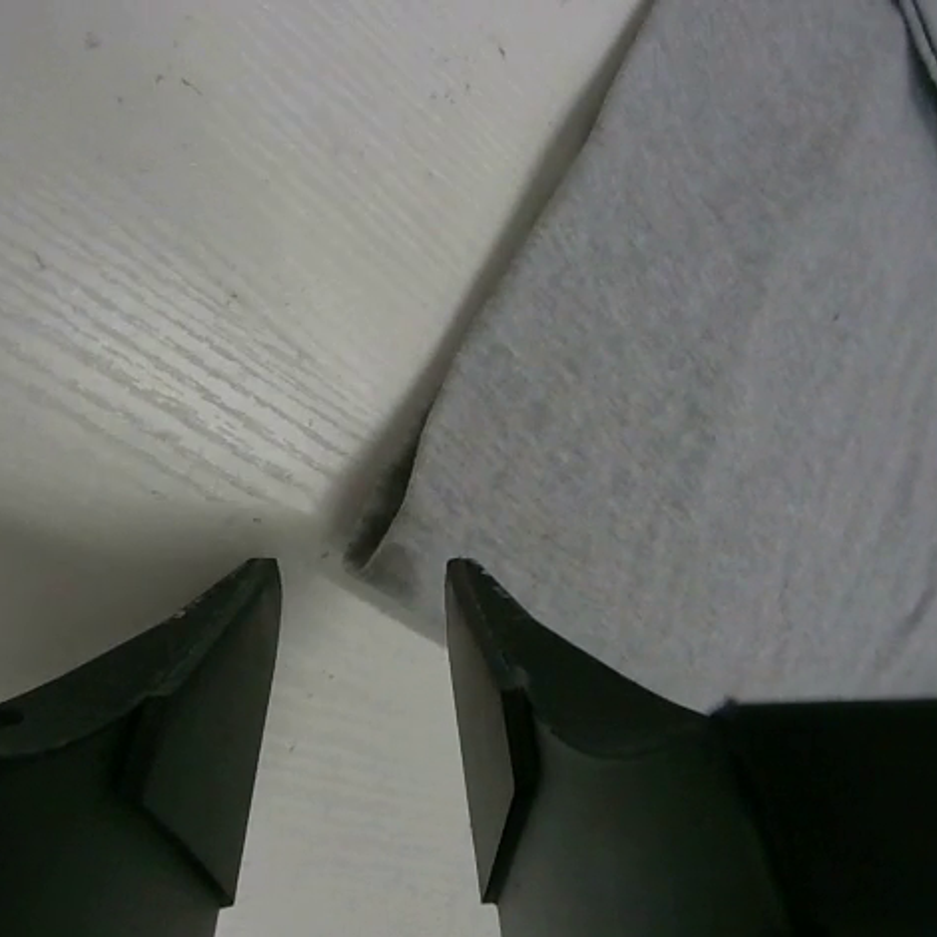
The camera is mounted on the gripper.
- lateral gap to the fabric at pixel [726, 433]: 11 cm to the right.
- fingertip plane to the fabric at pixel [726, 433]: 9 cm.
